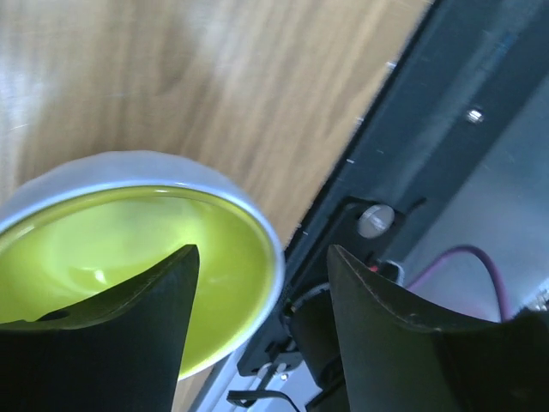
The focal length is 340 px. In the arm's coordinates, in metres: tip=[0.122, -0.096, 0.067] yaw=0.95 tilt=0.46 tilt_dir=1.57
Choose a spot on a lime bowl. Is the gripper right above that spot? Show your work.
Lime bowl: at (88, 225)
Spot straight below the gripper: (262, 252)
Error right in the image ≈ -0.072 m
Error up in the image ≈ 0.004 m
Image right, in the arm's axes = (cos(yaw), sin(yaw)) = (cos(0.95), sin(0.95)) = (0.582, 0.813)
Image up, in the arm's axes = (-sin(yaw), cos(yaw)) = (-0.813, 0.582)
Move = error right × image right + error up × image up = -0.072 × (0.582, 0.813) + 0.004 × (-0.813, 0.582) = (-0.045, -0.056) m
New position = tip + move = (0.122, -0.096) + (-0.045, -0.056) = (0.077, -0.152) m
Distance to move = √((-0.045)² + (-0.056)²) = 0.072 m
Lined up (within 0.02 m)? 0.072 ≥ 0.02, so no
